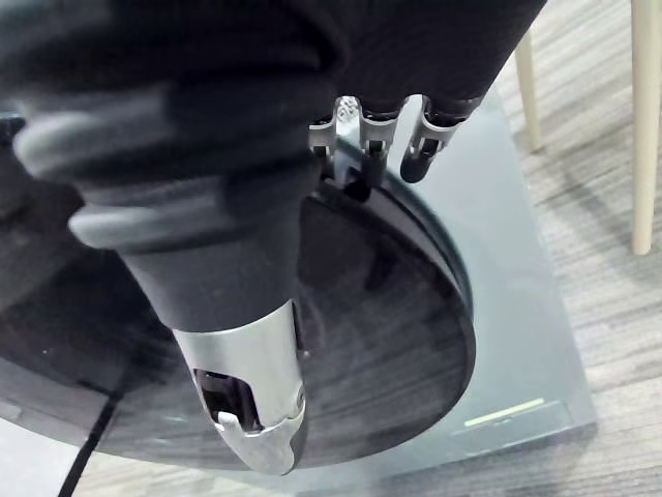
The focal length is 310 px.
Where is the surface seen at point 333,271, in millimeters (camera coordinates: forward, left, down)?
(141, -5, 6)

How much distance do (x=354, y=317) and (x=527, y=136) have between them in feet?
2.76

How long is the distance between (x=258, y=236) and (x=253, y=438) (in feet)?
0.23

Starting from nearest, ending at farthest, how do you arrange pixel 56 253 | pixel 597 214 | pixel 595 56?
pixel 56 253, pixel 597 214, pixel 595 56

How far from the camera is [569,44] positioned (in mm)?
849

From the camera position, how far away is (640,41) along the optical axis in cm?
31.6

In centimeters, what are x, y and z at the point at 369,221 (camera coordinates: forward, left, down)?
(12.4, -1.9, -1.5)

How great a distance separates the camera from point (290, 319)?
80 millimetres

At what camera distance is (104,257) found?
140mm

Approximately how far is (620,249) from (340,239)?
1.989ft

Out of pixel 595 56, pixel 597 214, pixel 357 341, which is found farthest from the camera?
pixel 595 56

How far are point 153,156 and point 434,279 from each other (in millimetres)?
134

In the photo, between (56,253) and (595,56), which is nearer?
(56,253)

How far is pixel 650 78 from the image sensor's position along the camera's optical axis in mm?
328

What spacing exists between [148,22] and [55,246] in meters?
0.14

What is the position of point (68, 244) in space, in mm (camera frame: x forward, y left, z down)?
(138, 111, -6)

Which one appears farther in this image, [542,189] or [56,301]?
[542,189]

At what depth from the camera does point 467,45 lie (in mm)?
62

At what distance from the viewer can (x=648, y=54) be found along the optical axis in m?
0.32

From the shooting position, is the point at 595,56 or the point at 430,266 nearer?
the point at 430,266

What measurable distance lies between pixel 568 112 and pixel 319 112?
0.94 meters

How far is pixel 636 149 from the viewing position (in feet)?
1.34

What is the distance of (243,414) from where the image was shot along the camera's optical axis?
0.288 feet
